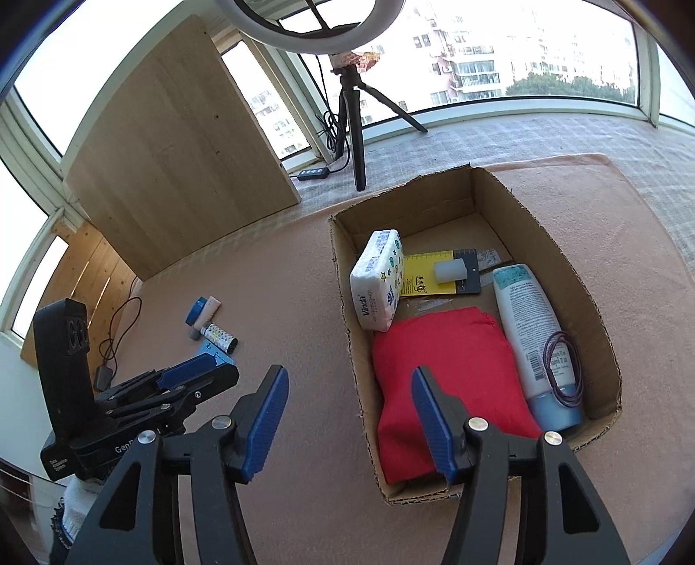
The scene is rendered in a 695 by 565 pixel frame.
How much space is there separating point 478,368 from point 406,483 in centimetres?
9.0

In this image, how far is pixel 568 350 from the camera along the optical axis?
0.486 ft

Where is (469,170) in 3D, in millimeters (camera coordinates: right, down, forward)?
(125, -136, 234)

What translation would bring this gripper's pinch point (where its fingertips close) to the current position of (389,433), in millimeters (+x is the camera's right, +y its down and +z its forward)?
(23, 42, 17)

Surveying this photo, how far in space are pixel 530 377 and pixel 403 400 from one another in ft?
0.30

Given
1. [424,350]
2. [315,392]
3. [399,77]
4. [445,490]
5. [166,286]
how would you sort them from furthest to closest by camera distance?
[166,286] > [399,77] > [315,392] > [424,350] > [445,490]

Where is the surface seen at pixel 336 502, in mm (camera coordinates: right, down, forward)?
(-10, 174, 185)

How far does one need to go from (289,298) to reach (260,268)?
9.2 cm

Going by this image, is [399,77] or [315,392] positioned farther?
[399,77]

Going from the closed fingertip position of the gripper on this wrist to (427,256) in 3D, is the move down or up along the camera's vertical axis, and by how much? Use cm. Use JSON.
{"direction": "up", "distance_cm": 8.3}

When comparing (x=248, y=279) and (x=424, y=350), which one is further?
(x=248, y=279)

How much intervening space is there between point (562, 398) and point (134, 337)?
739 millimetres

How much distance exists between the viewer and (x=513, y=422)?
124 mm

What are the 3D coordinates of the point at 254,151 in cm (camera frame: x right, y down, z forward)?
(-15.1, -24.2, 36.4)

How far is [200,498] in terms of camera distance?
43 millimetres

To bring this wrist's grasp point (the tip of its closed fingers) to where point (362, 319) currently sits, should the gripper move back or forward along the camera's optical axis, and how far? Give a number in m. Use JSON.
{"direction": "forward", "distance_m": 0.081}

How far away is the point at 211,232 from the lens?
1.599 ft

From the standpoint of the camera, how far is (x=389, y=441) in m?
0.14

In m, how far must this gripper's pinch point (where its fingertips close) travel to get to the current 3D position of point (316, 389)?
0.13

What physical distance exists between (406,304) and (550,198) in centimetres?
23.5

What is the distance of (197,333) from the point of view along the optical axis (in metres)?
0.36

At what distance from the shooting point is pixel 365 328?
0.708 feet

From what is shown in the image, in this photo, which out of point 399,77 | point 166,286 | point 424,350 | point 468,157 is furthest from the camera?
point 166,286

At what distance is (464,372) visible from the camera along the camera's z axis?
15.6 centimetres

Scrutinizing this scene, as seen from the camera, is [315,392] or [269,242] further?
[269,242]

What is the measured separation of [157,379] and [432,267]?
280 mm

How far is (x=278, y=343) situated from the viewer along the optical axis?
0.30 m
